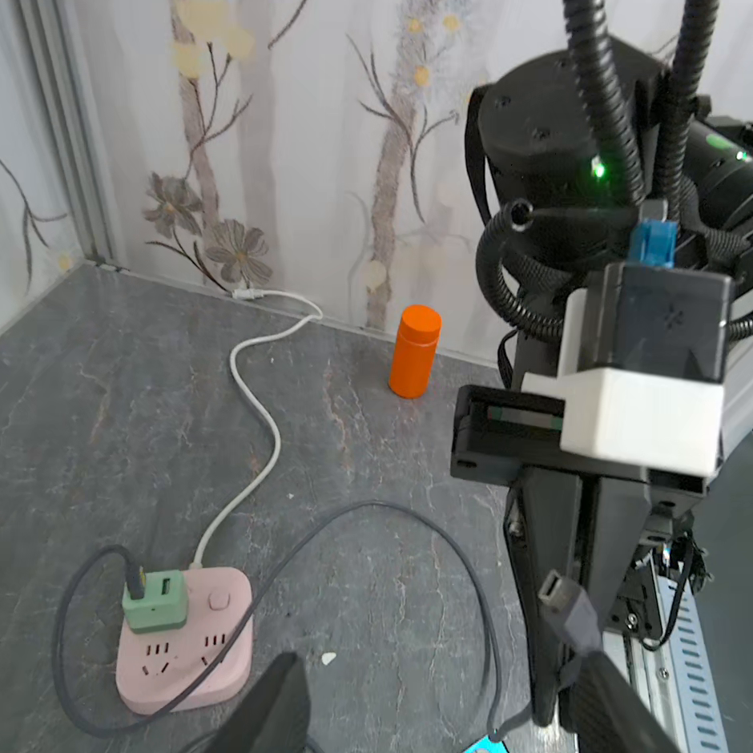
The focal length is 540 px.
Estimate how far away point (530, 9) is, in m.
0.59
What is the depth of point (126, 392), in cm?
63.6
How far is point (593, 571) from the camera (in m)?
0.19
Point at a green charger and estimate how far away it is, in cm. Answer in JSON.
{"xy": [155, 602], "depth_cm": 40.6}
